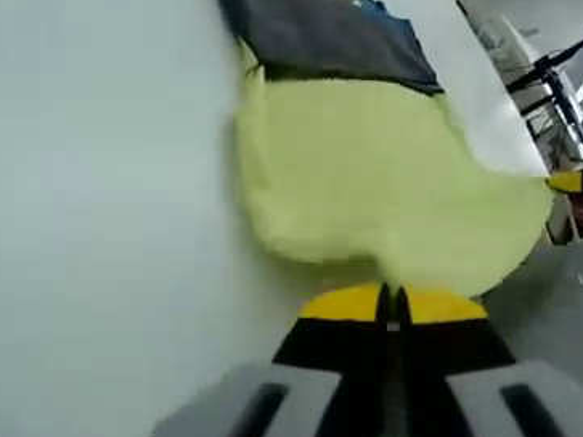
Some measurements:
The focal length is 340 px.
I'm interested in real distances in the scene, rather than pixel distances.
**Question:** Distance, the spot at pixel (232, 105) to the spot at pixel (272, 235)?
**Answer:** That's roughly 0.097m.

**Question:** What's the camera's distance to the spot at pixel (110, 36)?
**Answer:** Depth: 0.184m.

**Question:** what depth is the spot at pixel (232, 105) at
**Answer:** 0.228m.

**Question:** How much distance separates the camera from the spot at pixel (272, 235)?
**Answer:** It's about 0.199m away.

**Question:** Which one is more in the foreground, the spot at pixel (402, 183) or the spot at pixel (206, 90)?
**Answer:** The spot at pixel (206, 90), I think.

